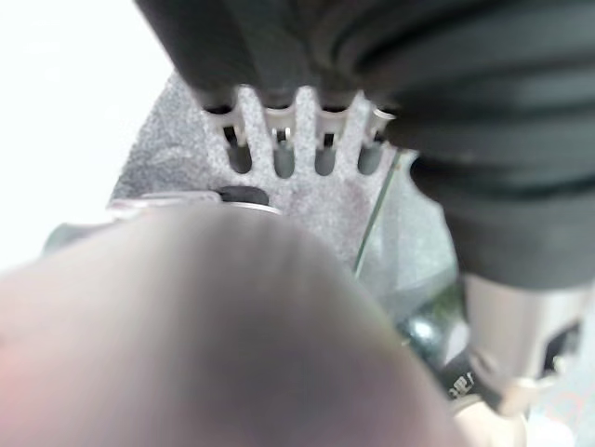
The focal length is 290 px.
How far away from the viewer does point 4,223 sit in metres? -> About 0.545 m
If you measured straight from point 46,81 to point 23,335 with a ruler, what would you get in metres? -> About 0.628 m
Please compare point 42,179 and point 283,107 and say which is nearer to the camera. -> Point 283,107
From the camera, how far is point 154,395 in metres? -> About 0.097 m
distance camera point 23,335
Measure in metres. -> About 0.111 m
Determine the distance from point 42,179 to point 283,107. Measure in metres. -> About 0.661 m
Where along the depth axis is point 46,81, counting from the camera in metres? -> About 0.521 m
What's the distance from my viewpoint to point 125,72 in metres? -> About 0.546 m
